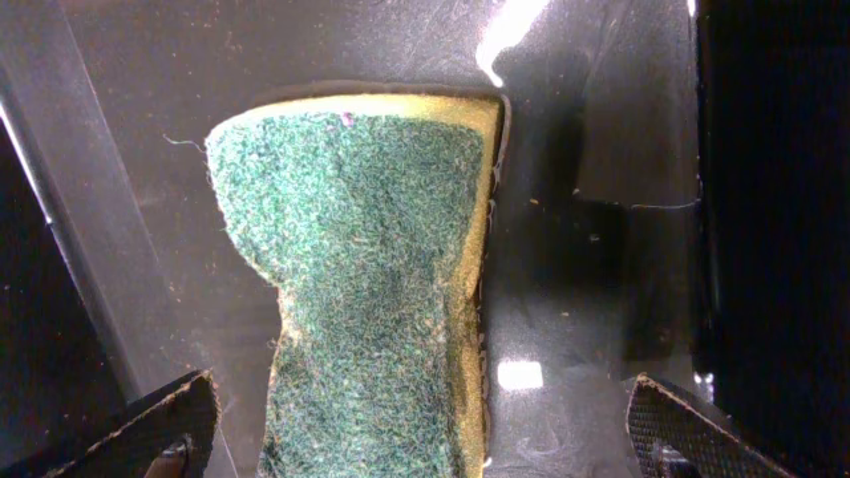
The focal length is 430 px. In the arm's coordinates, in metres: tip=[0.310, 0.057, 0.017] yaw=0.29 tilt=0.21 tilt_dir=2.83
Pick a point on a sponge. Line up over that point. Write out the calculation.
Sponge: at (373, 266)
Going straight down, the gripper lands at: (421, 391)
Gap right in the image ≈ -0.012 m
Gap up in the image ≈ 0.027 m
Image right, in the arm's axes = (cos(yaw), sin(yaw)) = (cos(0.29), sin(0.29)) = (0.958, 0.286)
Image up, in the arm's axes = (-sin(yaw), cos(yaw)) = (-0.286, 0.958)
Move = gap right × image right + gap up × image up = -0.012 × (0.958, 0.286) + 0.027 × (-0.286, 0.958) = (-0.019, 0.022) m
Target = tip + move = (0.310, 0.057) + (-0.019, 0.022) = (0.291, 0.079) m
Length of the move = √((-0.019)² + 0.022²) = 0.029 m
Lined up before the move (within 0.02 m)? 0.029 ≥ 0.02, so no
